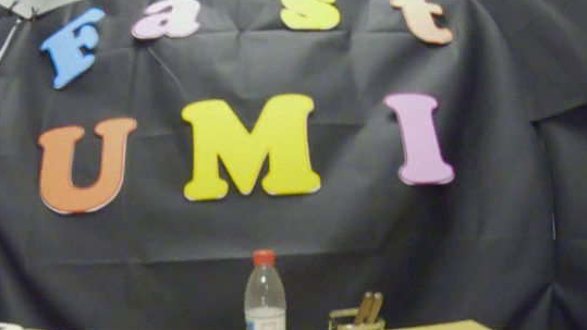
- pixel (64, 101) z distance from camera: 37.9 inches
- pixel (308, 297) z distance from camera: 33.1 inches
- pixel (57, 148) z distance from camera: 35.6 inches
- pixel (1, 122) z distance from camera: 34.1 inches
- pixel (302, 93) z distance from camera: 39.9 inches
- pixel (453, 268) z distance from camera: 35.4 inches
